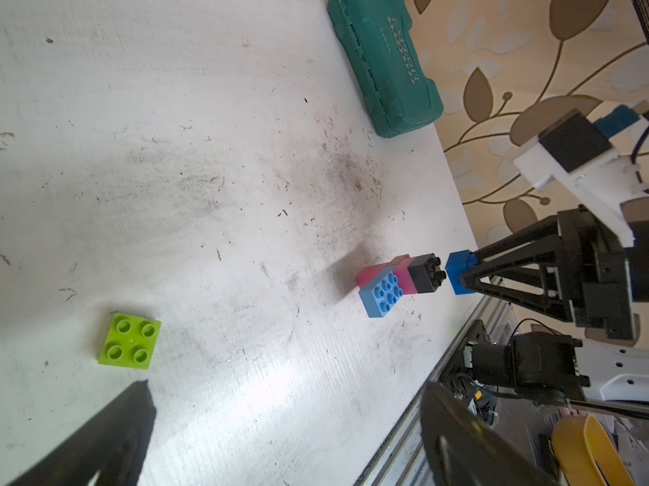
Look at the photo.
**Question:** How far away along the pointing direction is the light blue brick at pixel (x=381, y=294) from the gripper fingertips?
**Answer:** roughly 184 millimetres

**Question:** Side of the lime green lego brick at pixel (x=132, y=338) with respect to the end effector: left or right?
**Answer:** left

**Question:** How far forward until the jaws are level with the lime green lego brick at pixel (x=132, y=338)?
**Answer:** roughly 78 millimetres

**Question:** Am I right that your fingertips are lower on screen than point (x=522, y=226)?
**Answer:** yes

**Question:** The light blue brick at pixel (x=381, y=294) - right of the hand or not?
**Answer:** yes

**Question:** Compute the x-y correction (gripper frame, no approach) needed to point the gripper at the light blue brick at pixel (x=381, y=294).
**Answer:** 107 millimetres to the right, then 97 millimetres down

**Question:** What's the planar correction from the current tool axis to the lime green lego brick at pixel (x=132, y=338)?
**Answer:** 108 millimetres to the left, then 53 millimetres down

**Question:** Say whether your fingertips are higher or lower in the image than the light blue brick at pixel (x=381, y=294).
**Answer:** lower

